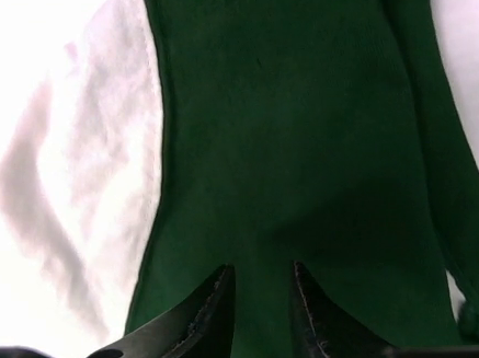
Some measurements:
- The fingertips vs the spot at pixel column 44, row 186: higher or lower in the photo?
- Lower.
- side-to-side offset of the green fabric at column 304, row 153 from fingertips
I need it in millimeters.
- Right by 14 millimeters.
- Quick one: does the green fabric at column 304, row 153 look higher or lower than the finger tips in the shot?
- Higher.
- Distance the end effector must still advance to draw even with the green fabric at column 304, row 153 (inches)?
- 1.0 inches.
